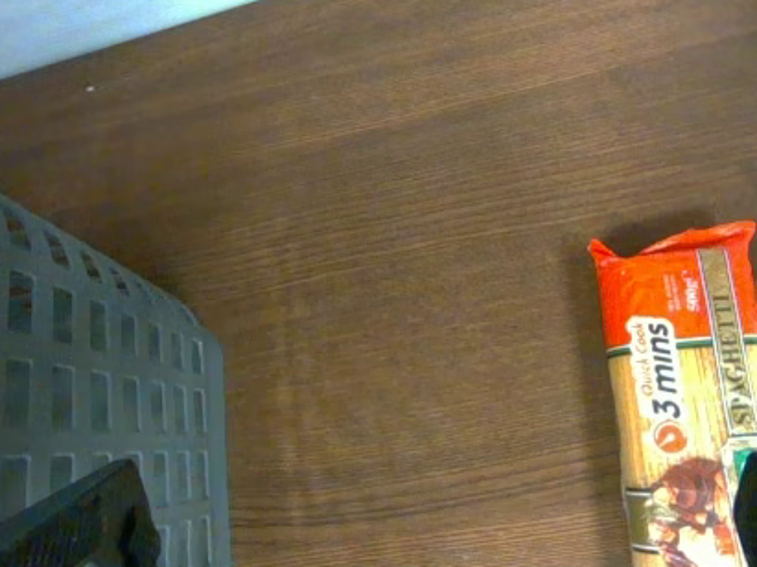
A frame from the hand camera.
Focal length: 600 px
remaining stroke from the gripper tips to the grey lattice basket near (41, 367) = 4.8 in.
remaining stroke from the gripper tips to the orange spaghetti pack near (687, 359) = 7.9 in.
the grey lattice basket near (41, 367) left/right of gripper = Left.
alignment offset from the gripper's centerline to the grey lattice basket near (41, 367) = Left 6.2 in, down 2.4 in.
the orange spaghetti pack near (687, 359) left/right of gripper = Right.
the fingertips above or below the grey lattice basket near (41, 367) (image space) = Below.
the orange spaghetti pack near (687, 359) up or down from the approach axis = Down.
